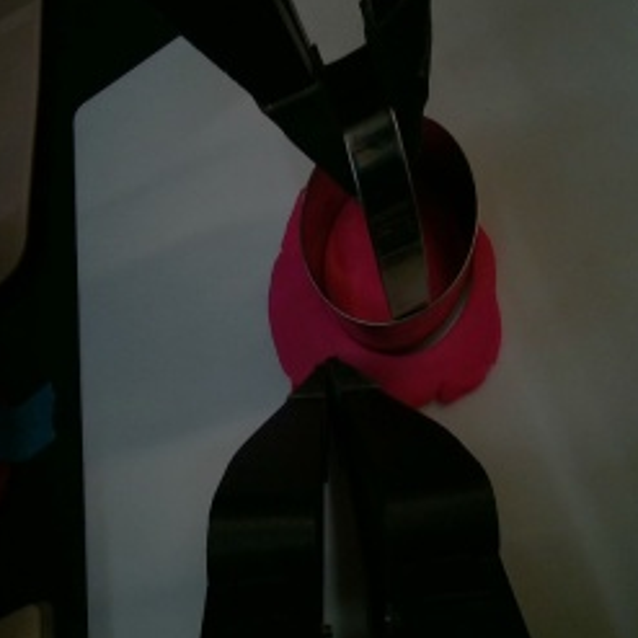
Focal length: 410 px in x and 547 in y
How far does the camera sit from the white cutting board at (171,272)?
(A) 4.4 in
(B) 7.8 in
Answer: B
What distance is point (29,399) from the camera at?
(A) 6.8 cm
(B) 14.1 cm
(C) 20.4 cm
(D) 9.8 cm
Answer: C
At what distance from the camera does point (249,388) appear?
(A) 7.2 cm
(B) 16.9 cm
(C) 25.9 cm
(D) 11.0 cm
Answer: B
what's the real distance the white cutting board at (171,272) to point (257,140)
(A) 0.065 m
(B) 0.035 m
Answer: A
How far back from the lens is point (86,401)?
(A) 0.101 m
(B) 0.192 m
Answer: B
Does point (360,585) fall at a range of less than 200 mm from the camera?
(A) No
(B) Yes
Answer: B
